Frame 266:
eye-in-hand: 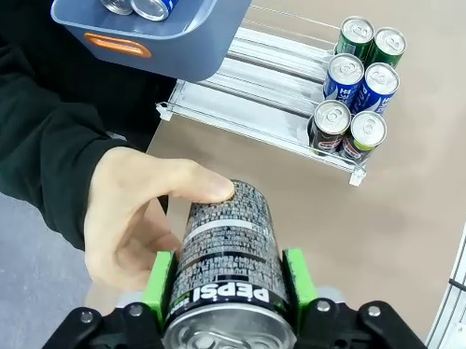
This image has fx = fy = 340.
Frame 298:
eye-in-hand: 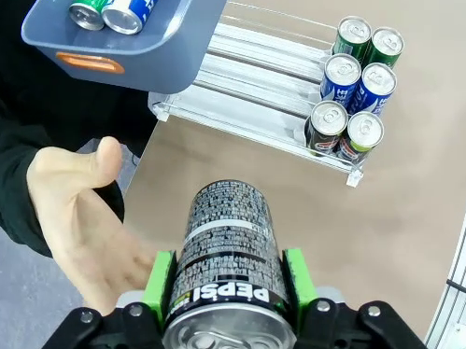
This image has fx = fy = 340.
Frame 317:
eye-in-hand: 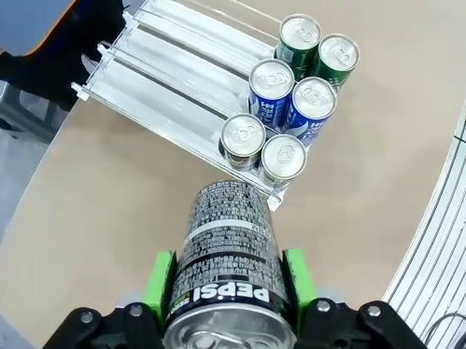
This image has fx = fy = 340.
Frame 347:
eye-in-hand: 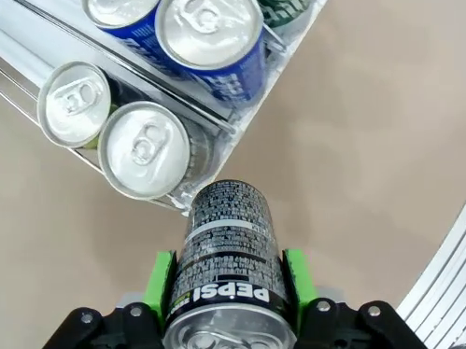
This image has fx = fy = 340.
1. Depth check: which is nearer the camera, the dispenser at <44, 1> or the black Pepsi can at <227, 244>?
I'd say the black Pepsi can.
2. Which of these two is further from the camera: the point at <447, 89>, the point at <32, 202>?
The more distant is the point at <32, 202>.
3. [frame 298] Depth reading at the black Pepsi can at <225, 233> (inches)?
Roughly 5.4 inches from the viewpoint.
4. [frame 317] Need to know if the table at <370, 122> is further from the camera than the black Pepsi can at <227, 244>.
Yes
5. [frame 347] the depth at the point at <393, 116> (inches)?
11.0 inches.
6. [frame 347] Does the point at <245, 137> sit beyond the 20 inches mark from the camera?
No
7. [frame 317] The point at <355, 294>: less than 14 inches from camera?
No
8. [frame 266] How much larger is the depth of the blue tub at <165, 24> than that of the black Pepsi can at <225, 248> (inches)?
Around 8.8 inches deeper.
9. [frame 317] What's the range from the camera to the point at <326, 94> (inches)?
I'd estimate 14.4 inches.
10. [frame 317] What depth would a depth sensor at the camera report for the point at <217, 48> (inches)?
The point at <217, 48> sits about 20.6 inches away.
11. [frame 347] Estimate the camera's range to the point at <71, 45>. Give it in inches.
I'd say 11.8 inches.
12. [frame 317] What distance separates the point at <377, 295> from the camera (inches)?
That's 18.4 inches.
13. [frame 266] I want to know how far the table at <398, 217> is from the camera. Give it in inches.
Around 20.5 inches.
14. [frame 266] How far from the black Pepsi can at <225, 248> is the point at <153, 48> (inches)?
Roughly 8.8 inches in a straight line.
